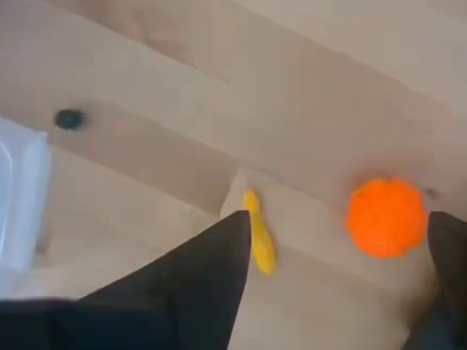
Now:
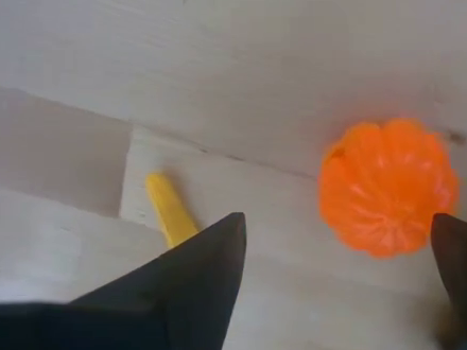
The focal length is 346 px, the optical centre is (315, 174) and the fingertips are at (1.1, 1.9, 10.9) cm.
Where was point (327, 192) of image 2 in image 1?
[352, 216]
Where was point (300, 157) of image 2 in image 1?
[335, 194]
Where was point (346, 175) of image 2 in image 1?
[364, 207]
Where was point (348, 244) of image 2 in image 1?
[361, 248]
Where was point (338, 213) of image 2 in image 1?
[357, 229]
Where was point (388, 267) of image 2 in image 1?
[383, 266]
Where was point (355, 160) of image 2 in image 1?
[369, 199]
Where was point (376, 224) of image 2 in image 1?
[377, 235]
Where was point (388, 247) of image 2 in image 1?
[385, 253]
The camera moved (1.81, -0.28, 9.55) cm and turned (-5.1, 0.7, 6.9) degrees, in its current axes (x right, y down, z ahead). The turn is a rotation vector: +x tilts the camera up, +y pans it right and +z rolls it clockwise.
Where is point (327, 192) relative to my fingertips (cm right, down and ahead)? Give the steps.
In image 1: (352, 216)
Lens distortion: small, but the point shifts too little to triangulate reliably
Depth by eye: about 12.6 cm
Right of the camera = (x - centre x) * depth / focal length = (327 - 315) * 12.6 / 346 = 0.4 cm
Down from the camera = (y - centre y) * depth / focal length = (192 - 174) * 12.6 / 346 = 0.7 cm
From the fingertips = (right, down, depth) - fingertips = (0.4, 0.7, 12.6) - (1.1, 1.9, 10.9) = (-0.7, -1.2, 1.7) cm
Is that point where the fingertips would close? no
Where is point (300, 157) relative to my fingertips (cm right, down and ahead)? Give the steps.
In image 1: (335, 194)
Lens distortion: small
Without the rotation = (335, 194) rotated by (5.1, -0.7, -6.9) degrees = (331, 161)
Parallax in x = 331 - 300 = 31 px
Pixels from centre = 331 - 315 = 16 px
Depth = (focal length * move right - pixels from centre * move ahead) / parallax = (346 * 1.81 - 16 * 9.55) / 31 = (626.26 - 152.8) / 31 = 473.46 / 31 = 15.3 cm
Right of the camera = (x - centre x) * depth / focal length = (300 - 315) * 15.3 / 346 = -0.7 cm
Down from the camera = (y - centre y) * depth / focal length = (157 - 174) * 15.3 / 346 = -0.8 cm
From the fingertips = (right, down, depth) - fingertips = (-0.7, -0.8, 15.3) - (1.1, 1.9, 10.9) = (-1.8, -2.7, 4.4) cm
Is that point where the fingertips would close? no
